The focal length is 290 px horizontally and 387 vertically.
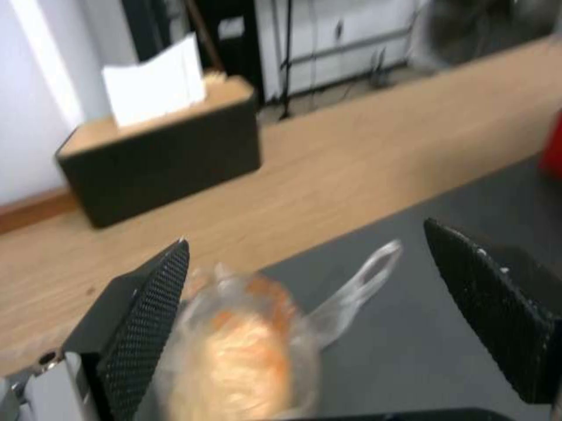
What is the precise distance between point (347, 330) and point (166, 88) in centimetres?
30.6

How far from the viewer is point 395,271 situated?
252mm

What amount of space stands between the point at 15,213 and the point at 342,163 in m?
0.43

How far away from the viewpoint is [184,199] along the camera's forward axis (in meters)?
0.37

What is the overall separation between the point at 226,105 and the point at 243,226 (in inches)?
4.37

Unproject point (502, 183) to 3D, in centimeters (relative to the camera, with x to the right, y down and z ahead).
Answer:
(24.6, -2.5, 31.1)

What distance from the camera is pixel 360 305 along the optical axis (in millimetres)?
233

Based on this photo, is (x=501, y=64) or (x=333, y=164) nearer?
(x=333, y=164)

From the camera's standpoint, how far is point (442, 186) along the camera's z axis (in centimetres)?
32.0

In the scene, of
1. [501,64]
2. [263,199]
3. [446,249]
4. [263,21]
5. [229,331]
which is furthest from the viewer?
[263,21]

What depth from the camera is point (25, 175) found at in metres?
0.35

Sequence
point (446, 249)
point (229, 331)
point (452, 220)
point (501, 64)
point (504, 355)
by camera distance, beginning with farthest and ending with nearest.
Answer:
point (501, 64)
point (452, 220)
point (229, 331)
point (446, 249)
point (504, 355)

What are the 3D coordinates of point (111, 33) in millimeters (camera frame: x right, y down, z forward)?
(-297, -240, 501)

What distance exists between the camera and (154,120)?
1.118ft

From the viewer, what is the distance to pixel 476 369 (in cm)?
19.0

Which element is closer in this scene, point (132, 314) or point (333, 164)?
point (132, 314)

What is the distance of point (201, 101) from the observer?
0.36m

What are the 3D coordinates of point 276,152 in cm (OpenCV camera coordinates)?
(-0.5, -6.8, 42.4)

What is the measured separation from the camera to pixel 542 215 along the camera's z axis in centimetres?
27.3

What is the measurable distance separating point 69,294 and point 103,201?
8.3 centimetres

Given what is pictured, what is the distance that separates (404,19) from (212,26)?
1683 millimetres

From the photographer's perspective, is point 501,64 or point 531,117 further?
point 501,64

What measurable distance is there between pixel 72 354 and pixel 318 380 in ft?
0.55
